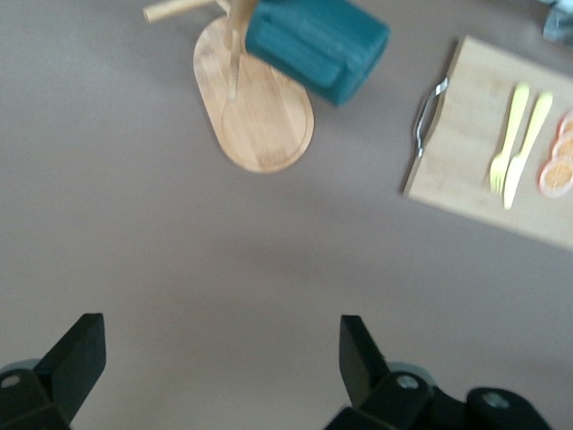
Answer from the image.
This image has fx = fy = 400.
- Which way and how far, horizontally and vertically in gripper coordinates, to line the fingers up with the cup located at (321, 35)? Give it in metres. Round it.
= right 0.07 and up 0.16
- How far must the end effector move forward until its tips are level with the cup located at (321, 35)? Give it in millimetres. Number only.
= 147
